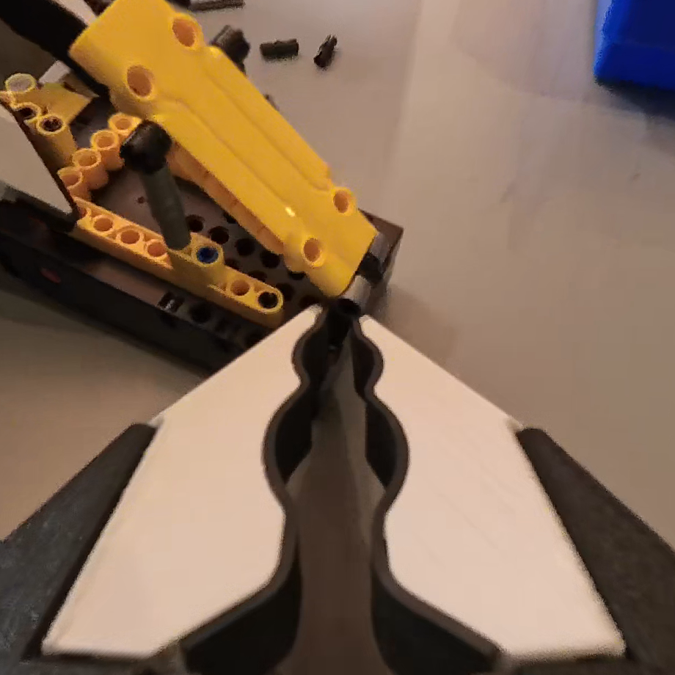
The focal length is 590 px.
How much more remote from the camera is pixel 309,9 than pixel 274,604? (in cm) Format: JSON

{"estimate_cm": 21.1}

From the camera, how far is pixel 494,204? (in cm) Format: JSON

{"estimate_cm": 21.6}

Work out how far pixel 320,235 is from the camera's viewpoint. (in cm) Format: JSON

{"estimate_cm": 13.5}

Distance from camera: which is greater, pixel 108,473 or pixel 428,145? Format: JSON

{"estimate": "pixel 428,145"}

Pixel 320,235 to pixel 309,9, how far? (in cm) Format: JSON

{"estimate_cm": 19.0}

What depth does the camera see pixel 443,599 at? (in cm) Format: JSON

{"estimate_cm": 6.7}

